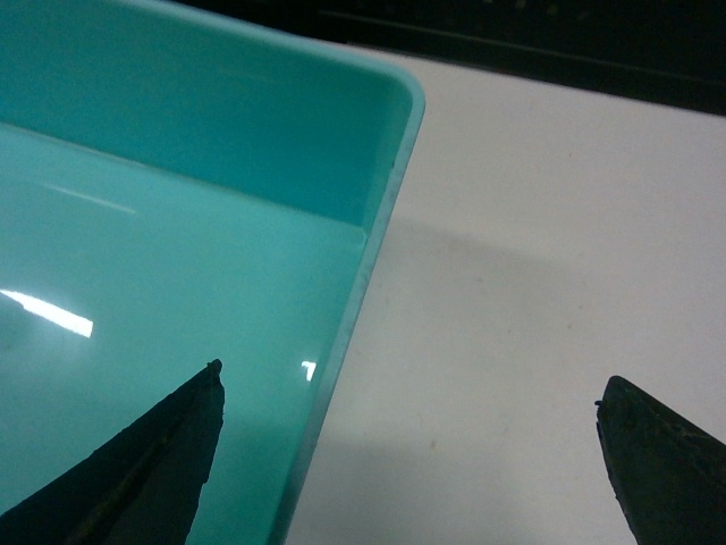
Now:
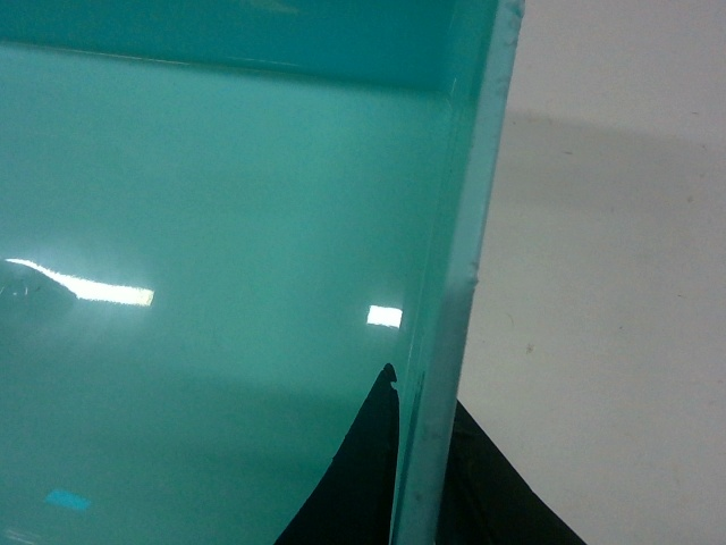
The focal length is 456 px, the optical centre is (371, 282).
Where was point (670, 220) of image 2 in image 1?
[553, 343]
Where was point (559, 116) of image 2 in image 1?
[474, 249]
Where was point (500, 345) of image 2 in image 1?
[410, 440]
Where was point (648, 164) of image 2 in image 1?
[540, 294]
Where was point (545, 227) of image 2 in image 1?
[454, 342]
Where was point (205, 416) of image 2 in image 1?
hidden
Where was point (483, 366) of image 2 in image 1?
[395, 456]
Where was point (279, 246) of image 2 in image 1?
[236, 346]
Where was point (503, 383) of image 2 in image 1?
[409, 472]
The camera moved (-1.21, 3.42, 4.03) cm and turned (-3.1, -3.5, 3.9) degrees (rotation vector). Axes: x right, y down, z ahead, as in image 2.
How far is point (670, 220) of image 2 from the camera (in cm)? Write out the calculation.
In image 1: (553, 343)
Lens distortion: small
Corrected for the turn = (553, 343) rotated by (3.1, 3.5, -3.9) degrees = (588, 306)
Shift in y = 306 − 220 = 86 px
Pixels from centre = 306 − 282 = 24 px
Depth = (focal length × move down − pixels from centre × move ahead) ÷ shift = (456 × 3.42 − 24 × 4.03) ÷ 86 = (1559.52 − 96.72) ÷ 86 = 1462.8 ÷ 86 = 17.0 cm
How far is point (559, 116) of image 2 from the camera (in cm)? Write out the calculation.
In image 1: (474, 249)
Lens distortion: small
Corrected for the turn = (474, 249) rotated by (3.1, 3.5, -3.9) degrees = (501, 215)
Shift in y = 215 − 116 = 99 px
Pixels from centre = 215 − 282 = -67 px
Depth = (focal length × move down − pixels from centre × move ahead) ÷ shift = (456 × 3.42 − (-67) × 4.03) ÷ 99 = (1559.52 − (-270.01)) ÷ 99 = 1829.53 ÷ 99 = 18.5 cm
